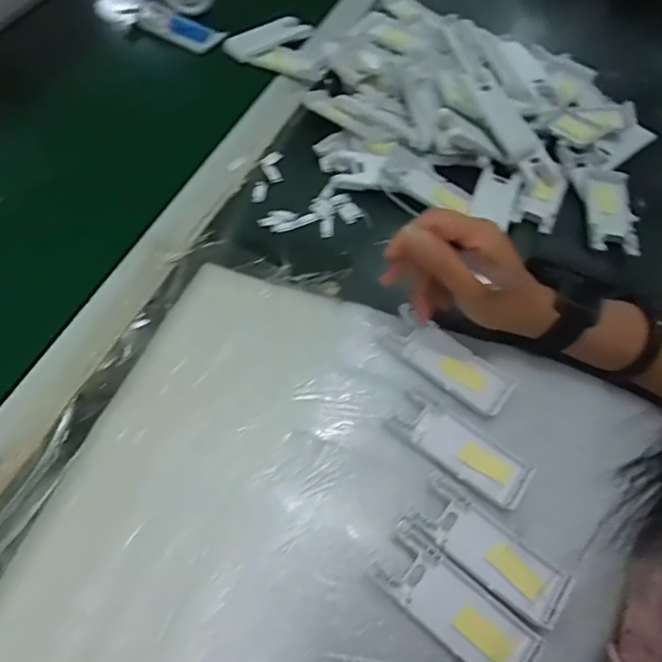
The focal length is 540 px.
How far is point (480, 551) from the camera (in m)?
0.339
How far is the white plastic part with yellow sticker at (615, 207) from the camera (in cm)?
52.2
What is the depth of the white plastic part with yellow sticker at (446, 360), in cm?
41.5
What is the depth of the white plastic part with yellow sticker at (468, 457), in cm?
38.3
